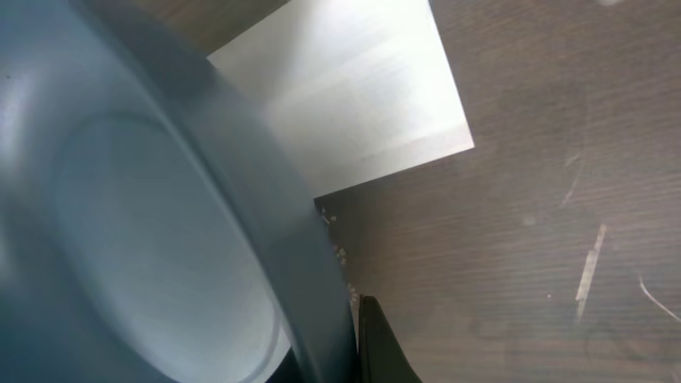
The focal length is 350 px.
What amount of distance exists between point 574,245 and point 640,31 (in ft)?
0.195

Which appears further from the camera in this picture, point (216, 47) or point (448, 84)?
point (216, 47)

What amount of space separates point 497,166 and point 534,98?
0.022 metres

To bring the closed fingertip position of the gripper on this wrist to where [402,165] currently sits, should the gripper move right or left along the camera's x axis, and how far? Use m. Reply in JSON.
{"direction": "right", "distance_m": 0.023}

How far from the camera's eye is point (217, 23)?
0.472 feet

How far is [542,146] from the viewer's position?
0.333 feet

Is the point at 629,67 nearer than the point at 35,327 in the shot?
Yes

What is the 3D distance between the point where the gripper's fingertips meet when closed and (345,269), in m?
0.043

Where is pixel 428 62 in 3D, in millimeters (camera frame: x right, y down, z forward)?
(29, -41, 111)

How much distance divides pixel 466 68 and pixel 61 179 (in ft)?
0.491

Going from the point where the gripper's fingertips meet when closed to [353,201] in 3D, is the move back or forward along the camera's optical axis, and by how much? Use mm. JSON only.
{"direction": "forward", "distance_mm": 36}

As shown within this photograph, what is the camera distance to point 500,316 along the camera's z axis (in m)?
0.115

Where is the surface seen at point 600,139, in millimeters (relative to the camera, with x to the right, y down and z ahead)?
(73, -14, 95)

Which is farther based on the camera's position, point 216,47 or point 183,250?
point 216,47

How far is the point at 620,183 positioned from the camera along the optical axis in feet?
0.311

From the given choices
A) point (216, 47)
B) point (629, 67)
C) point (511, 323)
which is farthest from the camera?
point (216, 47)

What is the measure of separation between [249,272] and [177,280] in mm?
33

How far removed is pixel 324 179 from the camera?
0.135 meters

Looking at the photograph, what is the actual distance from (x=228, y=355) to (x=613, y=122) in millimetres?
146

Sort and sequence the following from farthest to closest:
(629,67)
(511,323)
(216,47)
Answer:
1. (216,47)
2. (511,323)
3. (629,67)

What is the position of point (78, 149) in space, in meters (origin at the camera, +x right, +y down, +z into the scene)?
(-0.092, -0.014, 0.121)

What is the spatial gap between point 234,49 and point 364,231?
3.59 inches

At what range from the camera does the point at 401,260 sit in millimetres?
127

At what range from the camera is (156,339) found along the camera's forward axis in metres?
0.140

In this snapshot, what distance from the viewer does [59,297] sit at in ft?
0.476

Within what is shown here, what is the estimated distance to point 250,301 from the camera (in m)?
0.117

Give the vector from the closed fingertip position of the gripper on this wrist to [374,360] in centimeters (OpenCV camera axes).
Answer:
(0.7, -0.4, -3.2)
